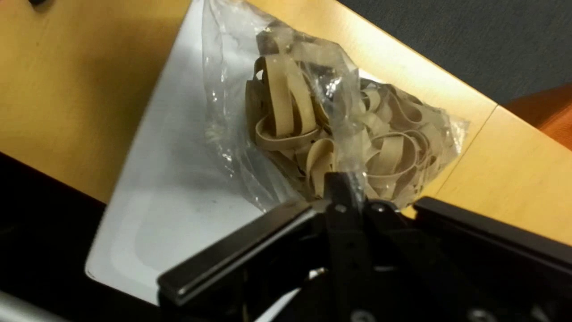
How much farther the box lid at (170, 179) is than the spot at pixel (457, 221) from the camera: twenty-six centimetres.
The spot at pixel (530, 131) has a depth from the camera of fifty-four centimetres.
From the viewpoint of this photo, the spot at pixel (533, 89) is one hundred thirty-two centimetres away.
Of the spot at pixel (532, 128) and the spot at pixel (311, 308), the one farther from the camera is the spot at pixel (532, 128).
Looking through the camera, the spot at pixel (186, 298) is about nine centimetres away.
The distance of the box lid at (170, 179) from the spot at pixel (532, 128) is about fifty-six centimetres.
